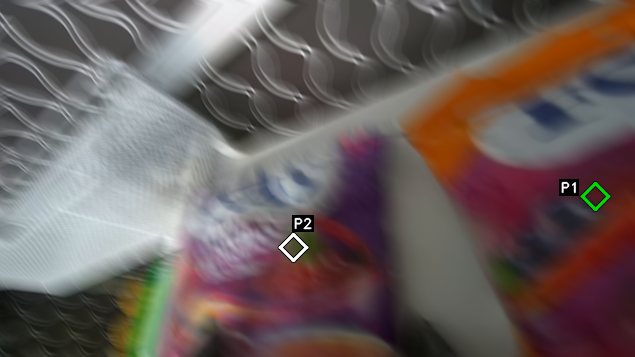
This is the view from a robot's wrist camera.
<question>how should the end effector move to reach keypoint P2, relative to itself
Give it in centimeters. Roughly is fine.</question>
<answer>1 left, 2 up and 2 forward</answer>
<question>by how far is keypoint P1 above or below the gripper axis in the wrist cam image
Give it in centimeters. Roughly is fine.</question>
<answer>6 up</answer>
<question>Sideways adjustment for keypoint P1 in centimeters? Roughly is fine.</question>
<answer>7 right</answer>
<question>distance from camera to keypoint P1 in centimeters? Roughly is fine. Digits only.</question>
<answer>6</answer>
